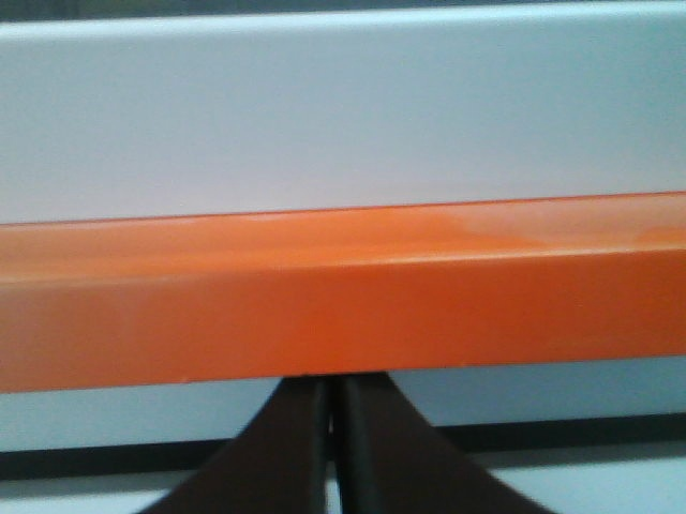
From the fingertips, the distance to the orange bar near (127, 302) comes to 2 in.
